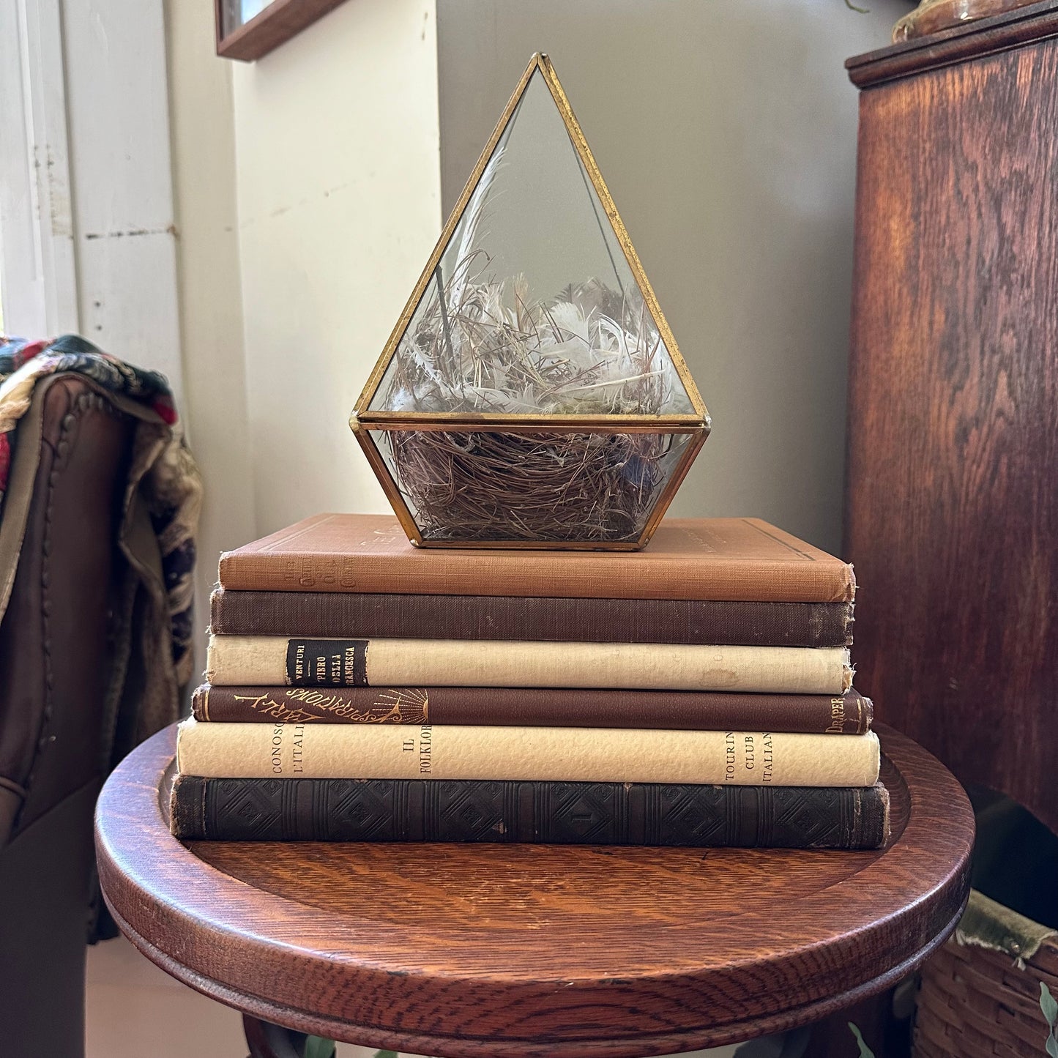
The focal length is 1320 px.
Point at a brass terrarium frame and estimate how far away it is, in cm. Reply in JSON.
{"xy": [531, 421], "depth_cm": 50.7}
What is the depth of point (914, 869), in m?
0.463
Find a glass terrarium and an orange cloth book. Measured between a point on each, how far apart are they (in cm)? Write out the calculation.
Glass terrarium: pixel (532, 360), depth ≈ 52.4 cm
Orange cloth book: pixel (543, 572), depth ≈ 49.1 cm
Offset in the image plane ≈ 8.3 cm
Depth offset = 52.4 - 49.1 = 3.3 cm
Total distance = √(offset in the image plane² + depth offset²) = √(8.3² + 3.3²) = 8.9 cm
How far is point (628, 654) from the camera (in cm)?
48.8
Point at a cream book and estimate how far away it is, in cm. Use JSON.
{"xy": [520, 756], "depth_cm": 48.2}
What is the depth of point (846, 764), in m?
0.482
